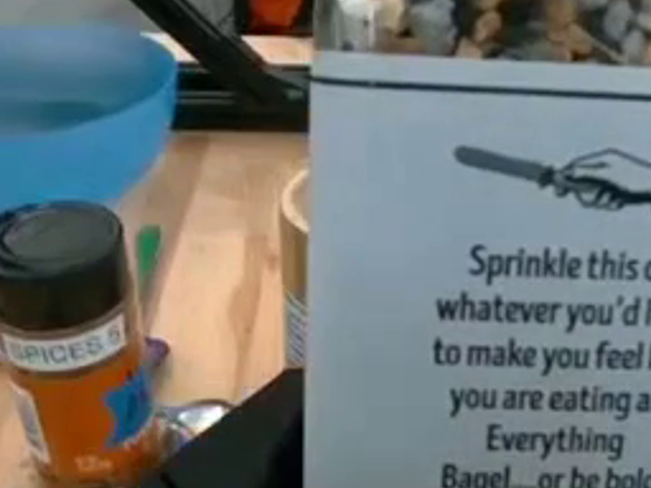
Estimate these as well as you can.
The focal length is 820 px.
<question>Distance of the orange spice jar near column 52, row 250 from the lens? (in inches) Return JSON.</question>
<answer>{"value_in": 9.6}</answer>
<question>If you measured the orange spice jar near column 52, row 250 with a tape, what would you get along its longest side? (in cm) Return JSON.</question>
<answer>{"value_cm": 9.8}</answer>
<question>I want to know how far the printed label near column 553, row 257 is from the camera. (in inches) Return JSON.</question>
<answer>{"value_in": 2.7}</answer>
